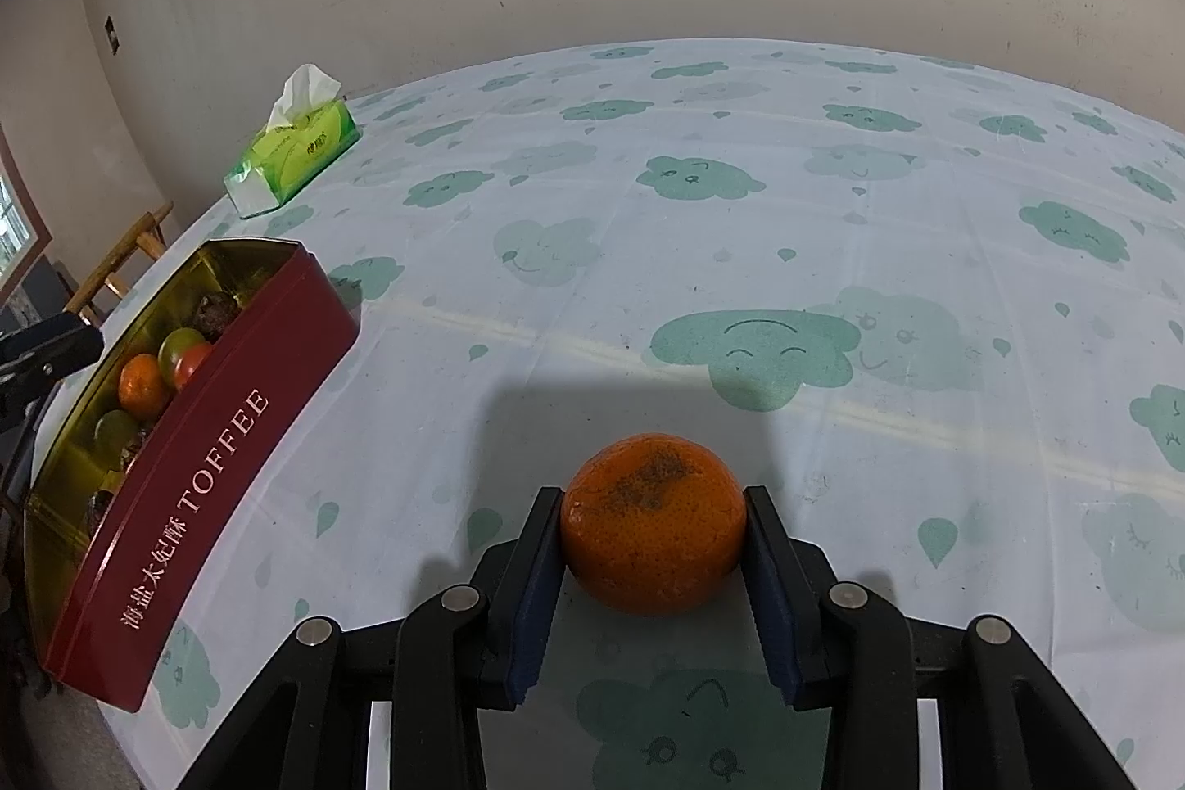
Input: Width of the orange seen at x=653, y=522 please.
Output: 3.8 cm
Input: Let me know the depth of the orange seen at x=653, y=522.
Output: 9.6 cm
